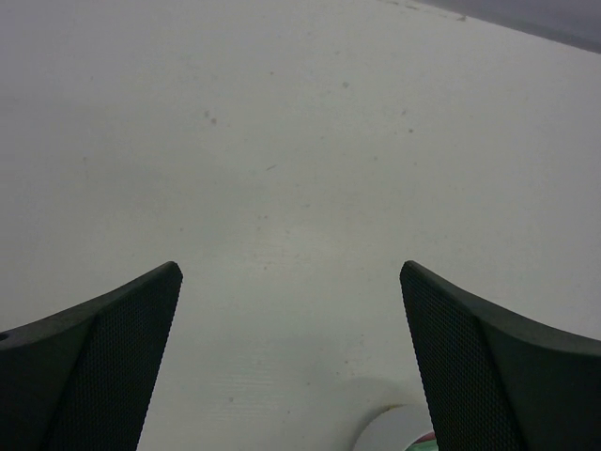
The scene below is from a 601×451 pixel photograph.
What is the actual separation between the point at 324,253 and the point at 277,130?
161 millimetres

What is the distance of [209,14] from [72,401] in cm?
48.1

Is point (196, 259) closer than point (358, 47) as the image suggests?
Yes

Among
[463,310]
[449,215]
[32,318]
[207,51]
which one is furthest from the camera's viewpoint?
[449,215]

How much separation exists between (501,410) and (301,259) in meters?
0.356

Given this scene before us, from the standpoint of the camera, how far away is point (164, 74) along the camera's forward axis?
1.388 ft

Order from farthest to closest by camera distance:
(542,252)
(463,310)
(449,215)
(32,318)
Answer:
(542,252) > (449,215) > (32,318) > (463,310)

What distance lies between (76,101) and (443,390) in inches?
17.63

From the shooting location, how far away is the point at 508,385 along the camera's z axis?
0.077 meters

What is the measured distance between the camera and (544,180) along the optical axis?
55.1 cm

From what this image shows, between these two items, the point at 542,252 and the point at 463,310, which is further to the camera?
the point at 542,252

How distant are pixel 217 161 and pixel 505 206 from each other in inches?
15.97

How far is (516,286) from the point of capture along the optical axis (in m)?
0.508

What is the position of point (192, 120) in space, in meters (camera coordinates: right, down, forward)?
(-0.132, -0.125, 0.424)

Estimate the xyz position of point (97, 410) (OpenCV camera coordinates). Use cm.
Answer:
(-5.3, 4.6, 9.2)

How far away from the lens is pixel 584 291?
0.539 m

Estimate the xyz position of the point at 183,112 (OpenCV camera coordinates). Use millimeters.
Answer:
(-142, -134, 422)

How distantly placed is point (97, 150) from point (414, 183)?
38.4cm

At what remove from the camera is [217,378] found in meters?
0.389

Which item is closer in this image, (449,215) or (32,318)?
(32,318)

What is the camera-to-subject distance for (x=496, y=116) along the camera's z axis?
1.790 ft

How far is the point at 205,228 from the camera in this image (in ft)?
1.341

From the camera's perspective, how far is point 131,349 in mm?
110
